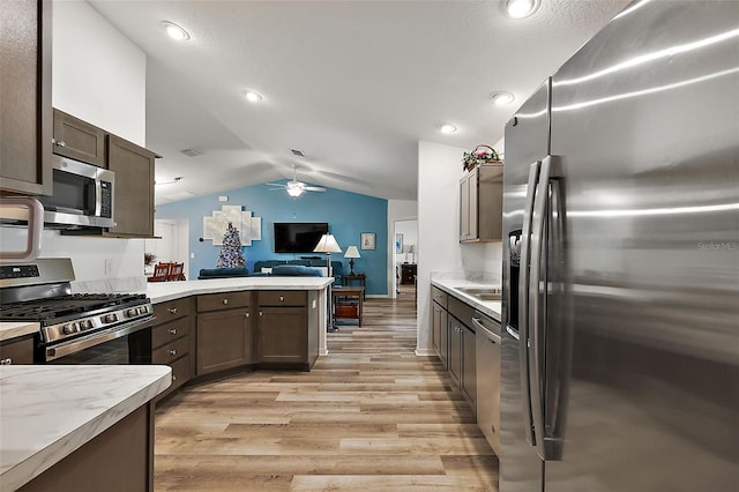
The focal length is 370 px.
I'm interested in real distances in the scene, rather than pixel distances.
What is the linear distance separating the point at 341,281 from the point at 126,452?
8.87 metres

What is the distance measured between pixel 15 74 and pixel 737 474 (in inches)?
59.4

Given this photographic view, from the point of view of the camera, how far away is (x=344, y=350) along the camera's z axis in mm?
4535

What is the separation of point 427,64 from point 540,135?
1.84 m

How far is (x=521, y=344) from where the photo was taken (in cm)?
108

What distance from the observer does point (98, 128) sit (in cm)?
251

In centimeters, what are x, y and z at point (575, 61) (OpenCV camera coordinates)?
(51, -46, 92)

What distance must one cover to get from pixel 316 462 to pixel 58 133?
244 cm

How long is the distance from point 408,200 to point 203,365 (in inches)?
294

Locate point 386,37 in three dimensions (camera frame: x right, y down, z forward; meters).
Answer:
(0.11, -1.39, 2.46)

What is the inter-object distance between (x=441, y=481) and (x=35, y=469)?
188 cm

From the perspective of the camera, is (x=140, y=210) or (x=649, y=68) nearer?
(x=649, y=68)

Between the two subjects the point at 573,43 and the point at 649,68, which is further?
the point at 573,43

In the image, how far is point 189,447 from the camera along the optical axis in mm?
2262

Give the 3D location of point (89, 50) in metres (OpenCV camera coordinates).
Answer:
(-2.06, -1.44, 2.71)

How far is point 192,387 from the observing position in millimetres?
3221

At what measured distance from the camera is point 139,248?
3.27 meters

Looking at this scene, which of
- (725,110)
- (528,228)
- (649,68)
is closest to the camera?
(725,110)

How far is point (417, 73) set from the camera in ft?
9.29

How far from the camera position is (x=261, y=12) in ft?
7.95

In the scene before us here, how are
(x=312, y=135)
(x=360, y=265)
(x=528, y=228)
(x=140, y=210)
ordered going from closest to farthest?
(x=528, y=228)
(x=140, y=210)
(x=312, y=135)
(x=360, y=265)

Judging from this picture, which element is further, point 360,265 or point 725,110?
point 360,265

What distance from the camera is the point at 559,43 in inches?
83.6
